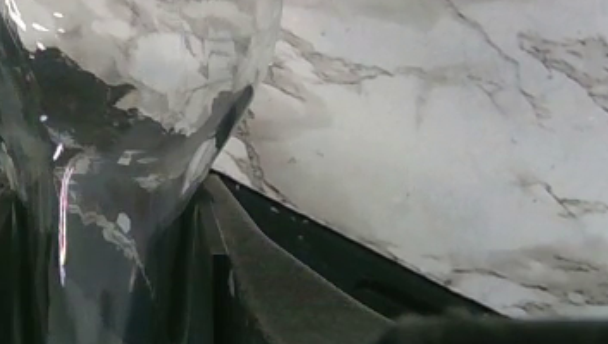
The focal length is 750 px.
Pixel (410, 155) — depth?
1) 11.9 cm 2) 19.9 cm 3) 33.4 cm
3
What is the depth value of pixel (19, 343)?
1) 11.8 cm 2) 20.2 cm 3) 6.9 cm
1
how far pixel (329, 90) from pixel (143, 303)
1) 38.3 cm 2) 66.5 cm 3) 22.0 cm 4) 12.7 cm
3
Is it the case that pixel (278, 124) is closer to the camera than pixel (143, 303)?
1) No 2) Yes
1
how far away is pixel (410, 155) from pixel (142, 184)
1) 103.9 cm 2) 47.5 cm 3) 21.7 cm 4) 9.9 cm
3
